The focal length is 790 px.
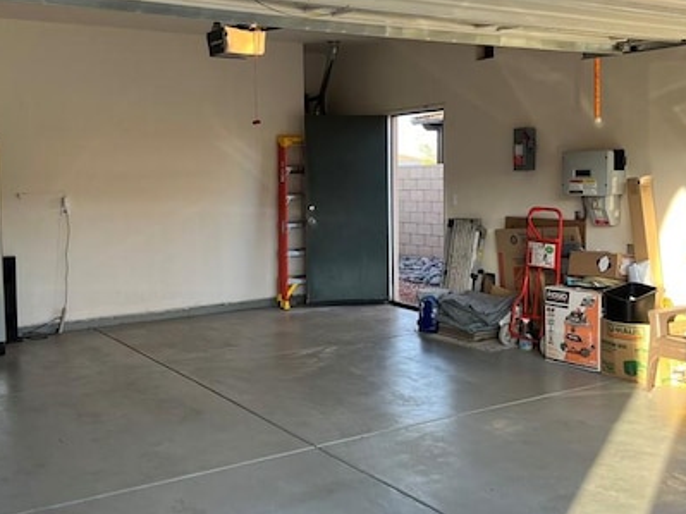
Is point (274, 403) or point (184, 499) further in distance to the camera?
point (274, 403)

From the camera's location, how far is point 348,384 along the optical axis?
5584mm

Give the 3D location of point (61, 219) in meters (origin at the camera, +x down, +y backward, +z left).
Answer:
(-0.36, -7.46, 2.69)

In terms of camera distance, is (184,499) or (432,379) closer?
(184,499)

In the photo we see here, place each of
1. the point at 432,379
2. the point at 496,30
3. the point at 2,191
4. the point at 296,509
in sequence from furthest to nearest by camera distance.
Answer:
the point at 2,191
the point at 432,379
the point at 496,30
the point at 296,509

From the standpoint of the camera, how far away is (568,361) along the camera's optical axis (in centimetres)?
605

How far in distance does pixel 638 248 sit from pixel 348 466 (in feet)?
10.3

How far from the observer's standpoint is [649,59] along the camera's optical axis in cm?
590

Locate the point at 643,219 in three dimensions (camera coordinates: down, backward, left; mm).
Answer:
(-281, -5884, -2212)

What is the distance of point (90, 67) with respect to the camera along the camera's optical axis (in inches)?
293

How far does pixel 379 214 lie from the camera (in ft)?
29.0

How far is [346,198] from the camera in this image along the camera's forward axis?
870cm

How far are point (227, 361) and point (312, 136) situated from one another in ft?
10.3

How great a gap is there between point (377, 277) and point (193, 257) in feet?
6.79

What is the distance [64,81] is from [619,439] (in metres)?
5.72

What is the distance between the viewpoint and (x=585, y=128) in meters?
6.45

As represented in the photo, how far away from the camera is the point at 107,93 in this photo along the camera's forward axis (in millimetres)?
7561

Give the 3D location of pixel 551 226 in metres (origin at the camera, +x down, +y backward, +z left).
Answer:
(-0.27, -6.77, -1.76)

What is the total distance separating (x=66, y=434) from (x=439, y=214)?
693cm

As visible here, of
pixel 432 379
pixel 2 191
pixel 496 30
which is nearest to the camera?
pixel 496 30

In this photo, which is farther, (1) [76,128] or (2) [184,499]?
(1) [76,128]

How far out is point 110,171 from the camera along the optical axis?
302 inches

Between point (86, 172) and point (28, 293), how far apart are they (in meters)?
1.26
